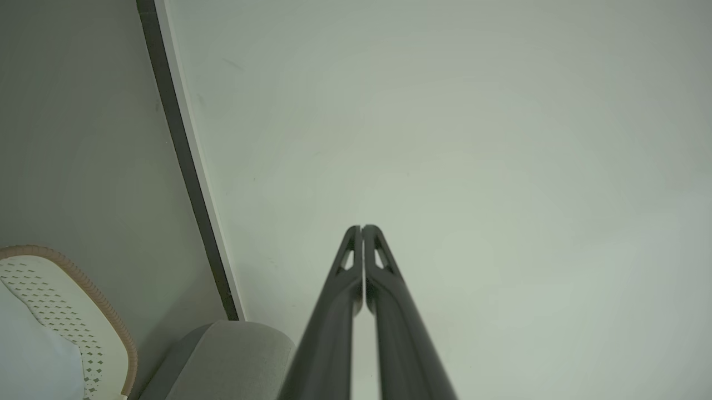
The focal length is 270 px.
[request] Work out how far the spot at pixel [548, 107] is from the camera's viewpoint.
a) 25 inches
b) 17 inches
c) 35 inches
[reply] a
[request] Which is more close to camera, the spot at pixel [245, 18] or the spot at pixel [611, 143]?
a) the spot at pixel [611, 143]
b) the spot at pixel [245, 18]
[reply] b
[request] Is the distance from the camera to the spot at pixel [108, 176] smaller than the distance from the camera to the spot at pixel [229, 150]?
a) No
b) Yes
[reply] b
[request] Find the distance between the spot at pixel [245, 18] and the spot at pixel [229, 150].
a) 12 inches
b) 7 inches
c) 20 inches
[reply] a
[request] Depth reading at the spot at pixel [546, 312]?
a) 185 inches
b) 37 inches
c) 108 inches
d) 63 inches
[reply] b
